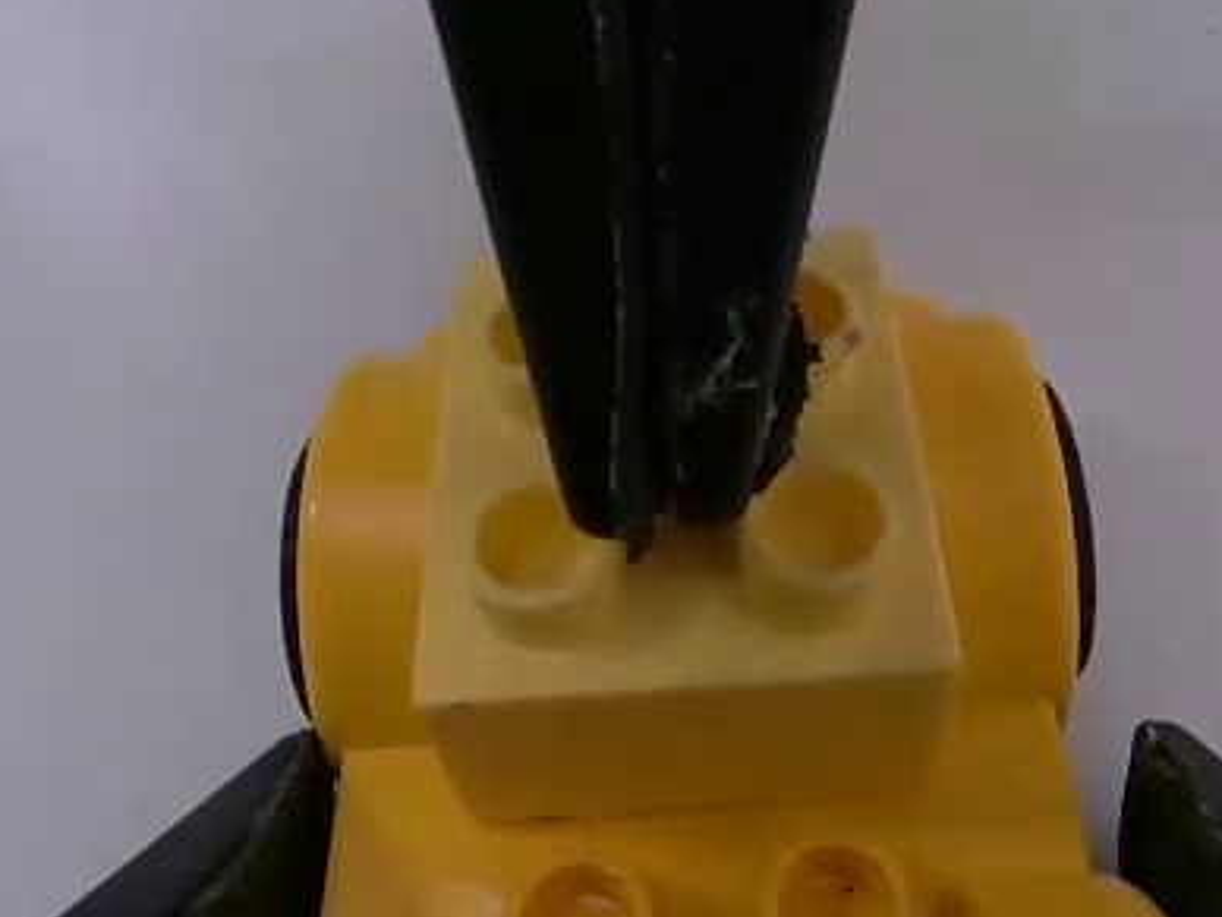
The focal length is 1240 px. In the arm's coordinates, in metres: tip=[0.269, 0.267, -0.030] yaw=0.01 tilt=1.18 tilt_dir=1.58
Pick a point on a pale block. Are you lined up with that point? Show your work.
Pale block: pixel (681, 726)
Going straight down, the gripper lands at: (740, 804)
Gap right in the image ≈ -0.003 m
Gap up in the image ≈ -0.004 m
Image right, in the arm's axes = (cos(yaw), sin(yaw)) = (cos(0.01), sin(0.01)) = (1.000, 0.010)
Image up, in the arm's axes = (-sin(yaw), cos(yaw)) = (-0.010, 1.000)
Move = gap right · image right + gap up · image up = -0.003 · (1.000, 0.010) + (-0.004) · (-0.010, 1.000) = (-0.003, -0.004) m
Goal = tip + move = (0.269, 0.267) + (-0.003, -0.004) = (0.266, 0.263) m
Distance to move = √((-0.003)² + (-0.004)²) = 0.005 m
Lined up (within 0.02 m)? 0.005 < 0.02, so yes
